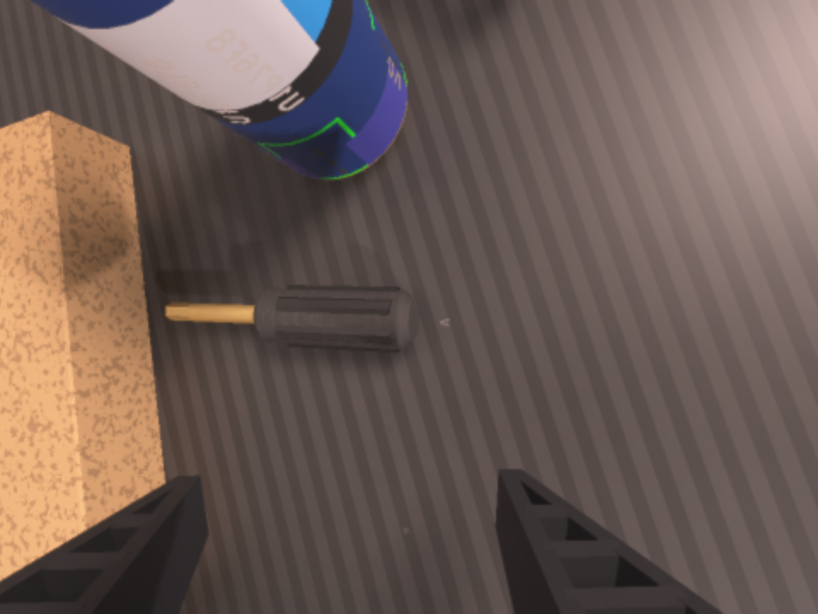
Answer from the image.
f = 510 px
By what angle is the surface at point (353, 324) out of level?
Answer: About 6 degrees.
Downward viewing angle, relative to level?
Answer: About 74 degrees.
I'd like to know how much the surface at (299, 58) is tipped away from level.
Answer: About 90 degrees.
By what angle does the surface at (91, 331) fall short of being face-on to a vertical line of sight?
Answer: About 90 degrees.
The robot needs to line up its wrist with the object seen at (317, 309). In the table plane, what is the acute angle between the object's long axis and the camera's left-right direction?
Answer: About 3 degrees.
